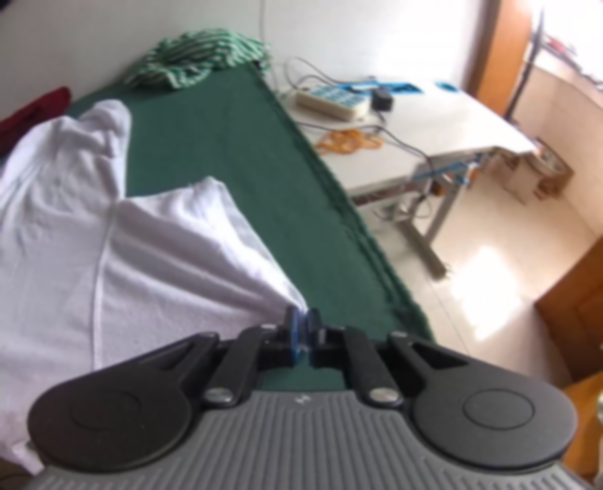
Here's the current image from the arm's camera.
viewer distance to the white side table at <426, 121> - 59.1 centimetres
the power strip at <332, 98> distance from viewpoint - 56.8 centimetres
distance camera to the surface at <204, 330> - 15.1 centimetres
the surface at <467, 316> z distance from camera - 95.8 centimetres
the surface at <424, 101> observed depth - 67.2 centimetres
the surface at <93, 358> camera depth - 13.6 centimetres
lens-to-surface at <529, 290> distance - 101.4 centimetres
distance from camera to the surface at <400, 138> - 53.2 centimetres
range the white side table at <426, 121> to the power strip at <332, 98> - 24.2 centimetres
